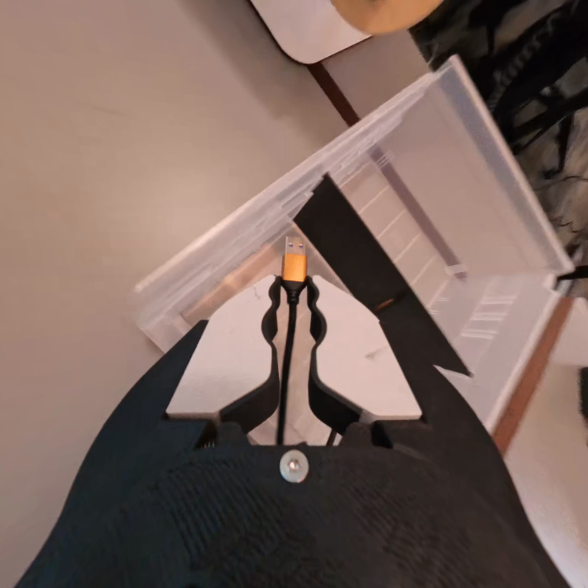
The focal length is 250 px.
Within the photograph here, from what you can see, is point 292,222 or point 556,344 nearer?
point 292,222

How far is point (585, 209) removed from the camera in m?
1.893

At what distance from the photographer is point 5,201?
6.47 inches

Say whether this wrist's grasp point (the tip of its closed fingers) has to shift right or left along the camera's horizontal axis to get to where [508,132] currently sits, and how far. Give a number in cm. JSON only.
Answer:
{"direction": "right", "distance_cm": 129.2}

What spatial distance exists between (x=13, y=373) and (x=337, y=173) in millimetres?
274

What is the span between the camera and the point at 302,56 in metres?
0.253

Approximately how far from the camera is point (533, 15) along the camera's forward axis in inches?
62.97

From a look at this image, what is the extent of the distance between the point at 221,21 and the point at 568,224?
100.03 inches

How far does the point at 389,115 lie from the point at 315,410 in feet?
0.669

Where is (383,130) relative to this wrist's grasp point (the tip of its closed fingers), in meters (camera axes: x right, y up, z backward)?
(0.077, 0.131, -0.066)

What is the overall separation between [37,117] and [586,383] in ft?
2.295

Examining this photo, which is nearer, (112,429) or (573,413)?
(112,429)

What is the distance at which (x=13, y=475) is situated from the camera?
15.6 centimetres

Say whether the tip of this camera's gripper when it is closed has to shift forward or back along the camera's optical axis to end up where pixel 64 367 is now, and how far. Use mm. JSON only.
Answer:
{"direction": "forward", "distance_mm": 25}

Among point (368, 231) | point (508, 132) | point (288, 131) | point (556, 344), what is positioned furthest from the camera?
point (508, 132)

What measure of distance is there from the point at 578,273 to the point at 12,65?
2536 mm

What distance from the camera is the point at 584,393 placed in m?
0.370

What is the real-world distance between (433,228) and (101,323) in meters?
0.340

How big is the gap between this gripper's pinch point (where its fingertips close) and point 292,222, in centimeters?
11.0

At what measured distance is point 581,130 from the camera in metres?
1.961

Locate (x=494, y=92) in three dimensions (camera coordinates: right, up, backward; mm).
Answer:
(853, 856, -1051)

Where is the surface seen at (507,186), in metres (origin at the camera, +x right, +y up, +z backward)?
(0.186, 0.094, -0.215)

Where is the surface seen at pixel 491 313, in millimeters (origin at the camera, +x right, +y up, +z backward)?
(192, -19, -240)

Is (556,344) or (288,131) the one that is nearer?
(288,131)

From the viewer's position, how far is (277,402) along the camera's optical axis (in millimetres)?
77

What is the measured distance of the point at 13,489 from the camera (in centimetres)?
15.6

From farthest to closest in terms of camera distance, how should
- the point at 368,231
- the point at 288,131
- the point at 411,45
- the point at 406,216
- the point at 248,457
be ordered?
1. the point at 411,45
2. the point at 406,216
3. the point at 288,131
4. the point at 368,231
5. the point at 248,457
